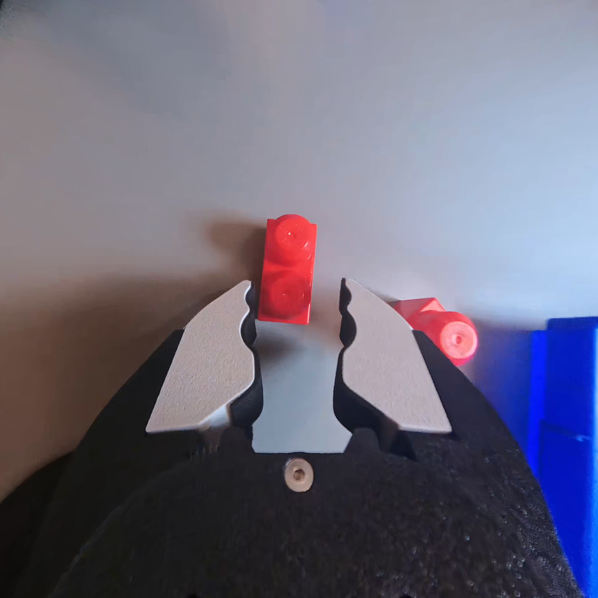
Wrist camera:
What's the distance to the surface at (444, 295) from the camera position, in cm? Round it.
18 centimetres
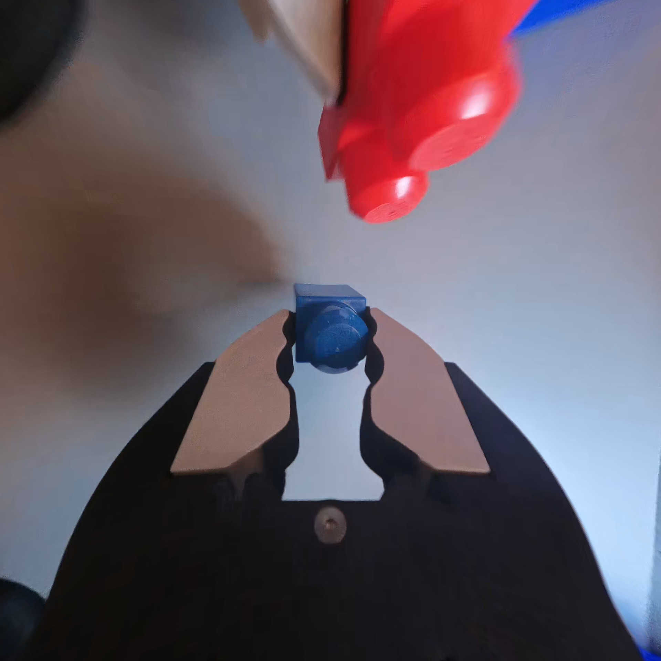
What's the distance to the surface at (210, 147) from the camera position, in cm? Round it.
18 centimetres
